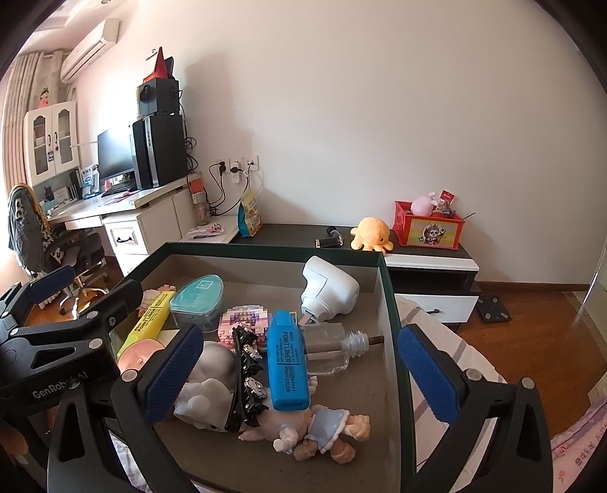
- How far away from the viewer does the spot at (337, 269) sit? Reply in plain English.
- It's roughly 8.7 inches from the lens.
- Which is closer to where the photo was taken from, the spot at (164, 151) or the spot at (182, 187)? Reply in plain English.
- It looks like the spot at (164, 151) is nearer.
- What depth does the camera see the spot at (351, 214) at? Reply in plain English.
- Its depth is about 47.5 inches.
- Give the 3D distance separating the spot at (222, 115) and the spot at (337, 269). Reply in plain English.
- About 47.9 inches.
- When you look at this photo, can you tell me which of the two, the spot at (231, 187) or the spot at (164, 206), is positioned farther away from the camera that took it? Reply in plain English.
- The spot at (231, 187) is deeper.
- So how far away from us is the spot at (222, 115) in this picture? Reply in plain English.
- It's about 40.8 inches away.
